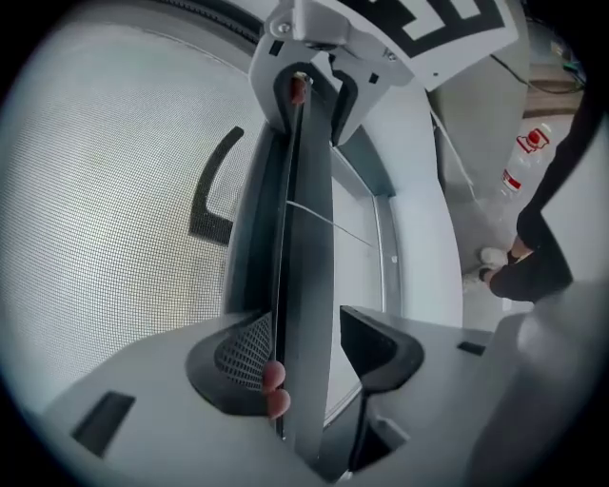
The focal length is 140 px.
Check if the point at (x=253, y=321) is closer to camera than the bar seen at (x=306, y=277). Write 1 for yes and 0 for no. 1
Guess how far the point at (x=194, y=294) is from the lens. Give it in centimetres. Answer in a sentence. The point at (x=194, y=294) lies at roughly 11.9 cm from the camera.
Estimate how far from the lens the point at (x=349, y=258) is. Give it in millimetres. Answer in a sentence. From the viewpoint of this photo, the point at (x=349, y=258) is 471 mm away.
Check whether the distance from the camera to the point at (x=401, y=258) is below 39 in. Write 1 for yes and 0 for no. 1
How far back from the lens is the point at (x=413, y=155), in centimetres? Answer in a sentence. From the viewpoint of this photo, the point at (x=413, y=155) is 47.1 cm away.
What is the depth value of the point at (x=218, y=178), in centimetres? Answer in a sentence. Measured from the camera, the point at (x=218, y=178) is 15.4 cm away.
